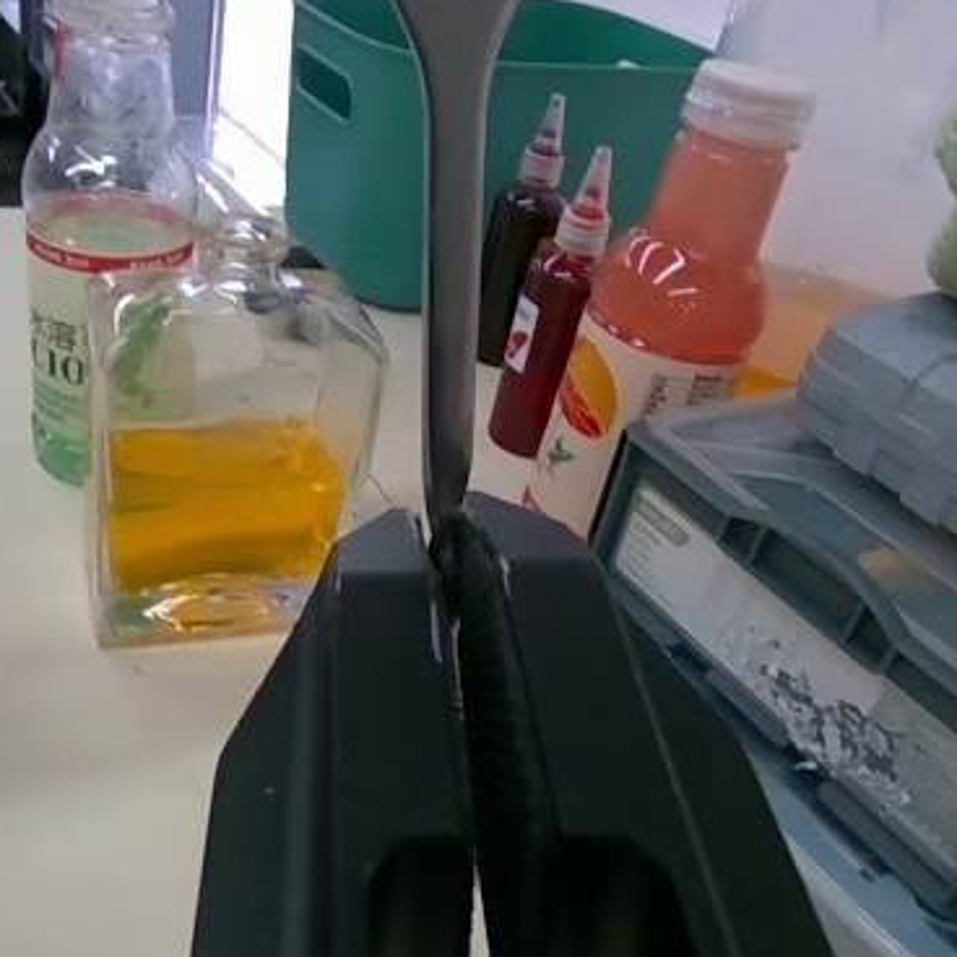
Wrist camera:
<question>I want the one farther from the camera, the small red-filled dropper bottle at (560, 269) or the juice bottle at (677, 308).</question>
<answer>small red-filled dropper bottle</answer>
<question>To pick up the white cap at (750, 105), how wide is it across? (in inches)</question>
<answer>1.5</answer>
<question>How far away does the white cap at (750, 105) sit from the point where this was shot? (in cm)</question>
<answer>32.6</answer>
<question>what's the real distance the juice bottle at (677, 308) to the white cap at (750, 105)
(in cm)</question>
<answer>6.9</answer>
